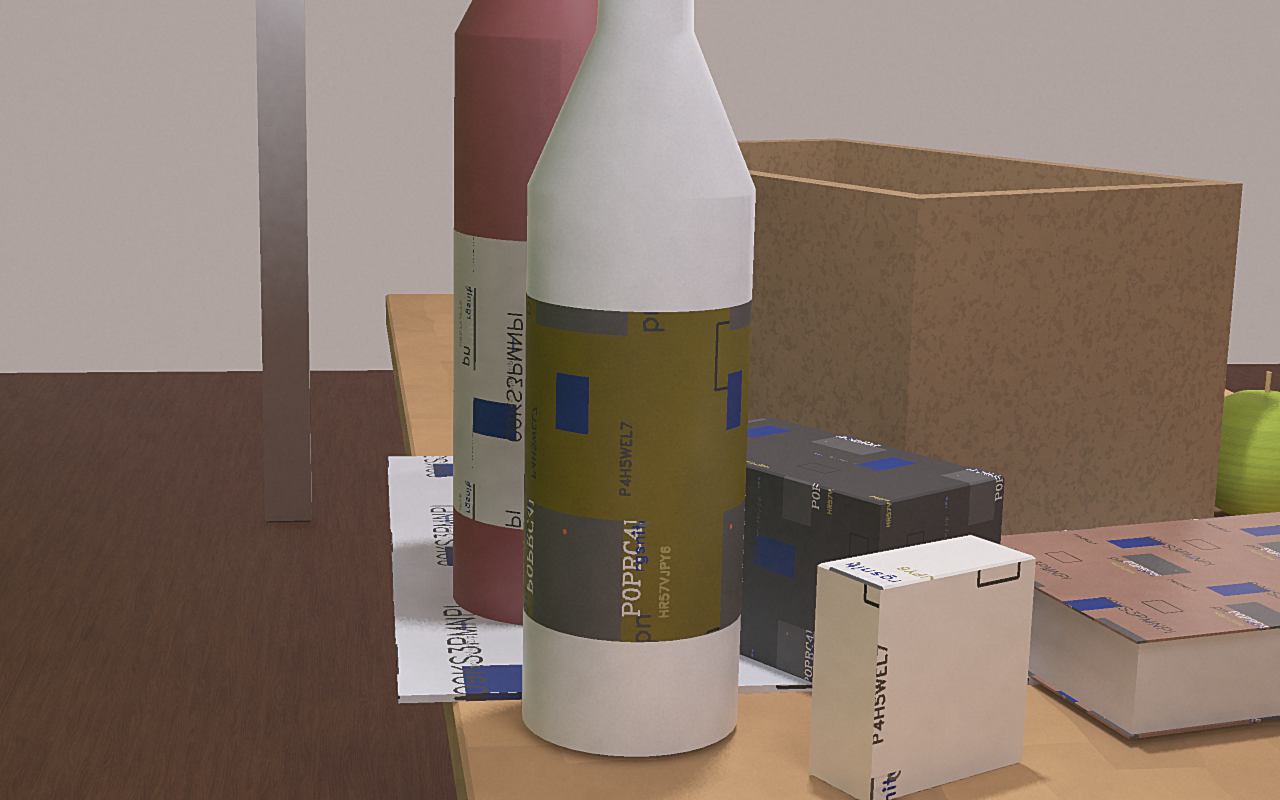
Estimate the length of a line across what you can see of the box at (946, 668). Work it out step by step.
True size: about 7.5 cm
Edges: (813, 663), (1027, 672)
Apparent size = sqrt((1027 - 813)^2 + (672 - 663)^2) = 214 px
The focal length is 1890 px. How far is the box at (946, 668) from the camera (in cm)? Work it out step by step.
Distance = focal length * true size / apparent size = 1890 * 7.5 / 214 = 66.2 cm
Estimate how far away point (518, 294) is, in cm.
73.5
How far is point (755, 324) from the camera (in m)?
0.883
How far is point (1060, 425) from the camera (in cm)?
85.0
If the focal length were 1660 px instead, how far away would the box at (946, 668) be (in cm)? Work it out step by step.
Distance = focal length * true size / apparent size = 1660 * 7.5 / 214 = 58.2 cm
